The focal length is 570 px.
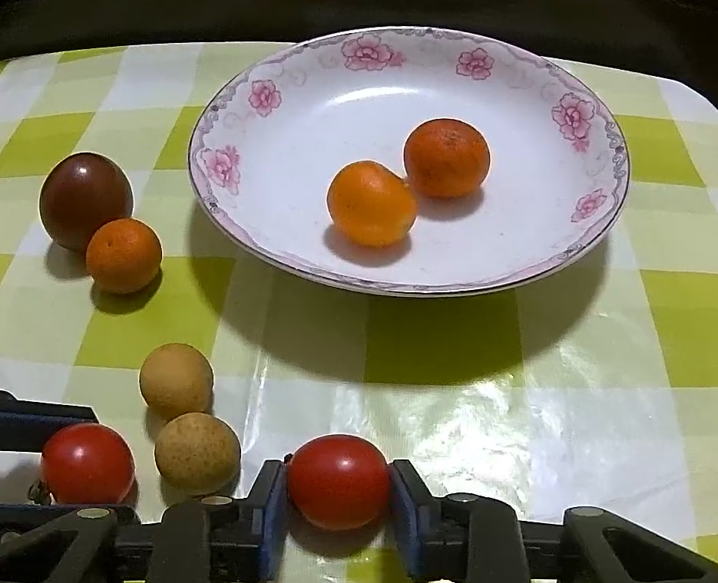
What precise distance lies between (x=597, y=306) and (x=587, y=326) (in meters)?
0.011

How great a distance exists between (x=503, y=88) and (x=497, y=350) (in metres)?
0.148

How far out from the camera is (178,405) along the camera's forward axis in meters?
0.170

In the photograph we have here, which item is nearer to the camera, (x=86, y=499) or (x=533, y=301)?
(x=86, y=499)

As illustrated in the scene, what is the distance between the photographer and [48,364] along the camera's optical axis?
0.646 feet

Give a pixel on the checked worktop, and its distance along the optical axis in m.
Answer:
[492, 396], 0.186 m

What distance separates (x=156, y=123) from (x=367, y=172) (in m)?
0.148

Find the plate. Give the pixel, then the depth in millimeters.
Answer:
(223, 166), 232 millimeters

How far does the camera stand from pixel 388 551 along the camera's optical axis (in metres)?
0.154

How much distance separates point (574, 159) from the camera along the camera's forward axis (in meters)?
0.236

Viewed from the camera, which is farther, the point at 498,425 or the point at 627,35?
the point at 627,35

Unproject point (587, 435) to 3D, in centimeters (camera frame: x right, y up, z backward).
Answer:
(7.7, -4.7, -17.5)

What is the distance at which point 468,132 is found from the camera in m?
0.224

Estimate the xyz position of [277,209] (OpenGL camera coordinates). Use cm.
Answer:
(-3.4, 3.5, -23.4)

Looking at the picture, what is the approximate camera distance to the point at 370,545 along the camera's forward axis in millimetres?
156

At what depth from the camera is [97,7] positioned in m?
0.330

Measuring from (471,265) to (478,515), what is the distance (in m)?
0.131

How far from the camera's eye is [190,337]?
20.5 centimetres

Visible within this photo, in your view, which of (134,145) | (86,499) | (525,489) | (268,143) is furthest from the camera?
(134,145)
